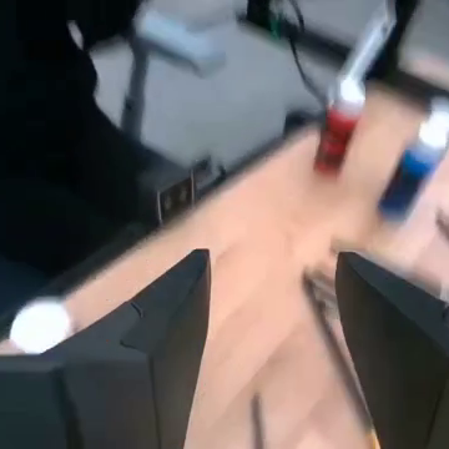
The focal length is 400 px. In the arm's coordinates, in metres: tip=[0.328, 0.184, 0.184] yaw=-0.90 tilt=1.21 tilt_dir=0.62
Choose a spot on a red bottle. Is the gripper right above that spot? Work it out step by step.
Red bottle: at (347, 104)
Going straight down, the gripper lands: below the image
Gap right in the image ≈ 0.103 m
Gap up in the image ≈ 0.310 m
Image right, in the arm's axes = (cos(yaw), sin(yaw)) = (cos(-0.90), sin(-0.90)) = (0.622, -0.783)
Image up, in the arm's axes = (-sin(yaw), cos(yaw)) = (0.783, 0.622)
Move = gap right × image right + gap up × image up = 0.103 × (0.622, -0.783) + 0.310 × (0.783, 0.622) = (0.307, 0.112) m
Target = tip + move = (0.328, 0.184) + (0.307, 0.112) = (0.635, 0.296) m
Length of the move = √(0.307² + 0.112²) = 0.327 m
Lined up (within 0.02 m)? 0.327 ≥ 0.02, so no
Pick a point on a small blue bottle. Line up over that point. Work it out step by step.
Small blue bottle: at (424, 154)
Going straight down, the gripper lands: below the image
Gap right in the image ≈ 0.169 m
Gap up in the image ≈ 0.254 m
Image right, in the arm's axes = (cos(yaw), sin(yaw)) = (cos(-0.90), sin(-0.90)) = (0.622, -0.783)
Image up, in the arm's axes = (-sin(yaw), cos(yaw)) = (0.783, 0.622)
Move = gap right × image right + gap up × image up = 0.169 × (0.622, -0.783) + 0.254 × (0.783, 0.622) = (0.304, 0.026) m
Target = tip + move = (0.328, 0.184) + (0.304, 0.026) = (0.632, 0.210) m
Length of the move = √(0.304² + 0.026²) = 0.305 m
Already lined up (within 0.02 m)? 0.305 ≥ 0.02, so no
